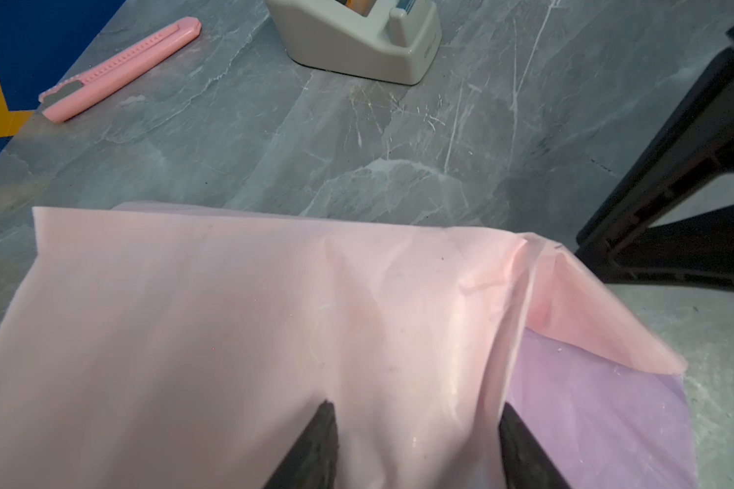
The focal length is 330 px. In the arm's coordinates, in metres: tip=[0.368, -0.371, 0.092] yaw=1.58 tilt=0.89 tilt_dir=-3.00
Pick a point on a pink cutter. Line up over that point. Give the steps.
Pink cutter: pixel (98, 82)
Going straight down, the gripper lands at: (413, 424)
Offset right in the image ≈ -0.275 m
Offset up in the image ≈ 0.232 m
Image right, in the arm's axes = (cos(yaw), sin(yaw)) = (cos(1.58), sin(1.58)) = (-0.009, 1.000)
Image up, in the arm's axes = (-sin(yaw), cos(yaw)) = (-1.000, -0.009)
Move = offset right · image right + offset up · image up = -0.275 · (-0.009, 1.000) + 0.232 · (-1.000, -0.009) = (-0.230, -0.277) m
New position = tip + move = (0.368, -0.371) + (-0.230, -0.277) = (0.138, -0.648) m
Length of the move = √((-0.230)² + (-0.277)²) = 0.360 m
Lined up before moving (within 0.02 m)? 0.360 ≥ 0.02, so no
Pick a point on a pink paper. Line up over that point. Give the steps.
Pink paper: pixel (187, 326)
Going straight down, the gripper lands at: (413, 424)
Offset right in the image ≈ -0.078 m
Offset up in the image ≈ 0.028 m
Image right, in the arm's axes = (cos(yaw), sin(yaw)) = (cos(1.58), sin(1.58)) = (-0.009, 1.000)
Image up, in the arm's axes = (-sin(yaw), cos(yaw)) = (-1.000, -0.009)
Move = offset right · image right + offset up · image up = -0.078 · (-0.009, 1.000) + 0.028 · (-1.000, -0.009) = (-0.027, -0.078) m
New position = tip + move = (0.368, -0.371) + (-0.027, -0.078) = (0.341, -0.449) m
Length of the move = √((-0.027)² + (-0.078)²) = 0.083 m
Lined up before moving (within 0.02 m)? 0.083 ≥ 0.02, so no
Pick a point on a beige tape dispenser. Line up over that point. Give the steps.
Beige tape dispenser: pixel (354, 26)
Going straight down, the gripper lands at: (413, 424)
Offset right in the image ≈ -0.044 m
Offset up in the image ≈ 0.213 m
Image right, in the arm's axes = (cos(yaw), sin(yaw)) = (cos(1.58), sin(1.58)) = (-0.009, 1.000)
Image up, in the arm's axes = (-sin(yaw), cos(yaw)) = (-1.000, -0.009)
Move = offset right · image right + offset up · image up = -0.044 · (-0.009, 1.000) + 0.213 · (-1.000, -0.009) = (-0.213, -0.046) m
New position = tip + move = (0.368, -0.371) + (-0.213, -0.046) = (0.155, -0.417) m
Length of the move = √((-0.213)² + (-0.046)²) = 0.218 m
Lined up before moving (within 0.02 m)? 0.218 ≥ 0.02, so no
